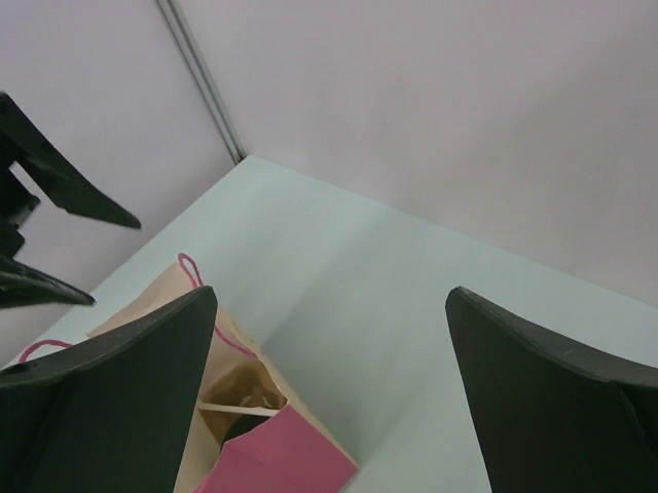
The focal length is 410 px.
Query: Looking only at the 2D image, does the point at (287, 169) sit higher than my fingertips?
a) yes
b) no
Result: a
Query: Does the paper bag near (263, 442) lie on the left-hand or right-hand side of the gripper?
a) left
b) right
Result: a
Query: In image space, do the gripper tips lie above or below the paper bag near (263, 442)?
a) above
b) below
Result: a
